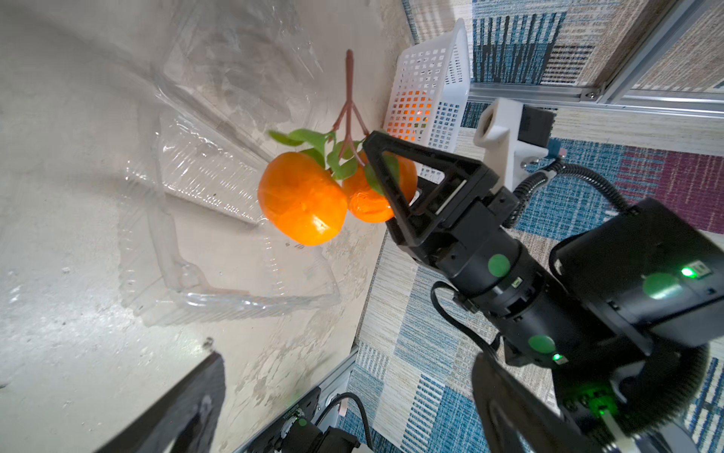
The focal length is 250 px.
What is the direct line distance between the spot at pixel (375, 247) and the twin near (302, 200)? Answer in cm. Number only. 47.8
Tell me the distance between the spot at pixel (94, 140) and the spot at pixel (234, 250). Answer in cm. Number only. 14.3
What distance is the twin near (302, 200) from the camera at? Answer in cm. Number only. 18.7
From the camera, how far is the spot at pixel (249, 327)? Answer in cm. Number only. 32.6
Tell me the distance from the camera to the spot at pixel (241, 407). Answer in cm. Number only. 35.4
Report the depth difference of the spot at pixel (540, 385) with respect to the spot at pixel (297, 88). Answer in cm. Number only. 26.7
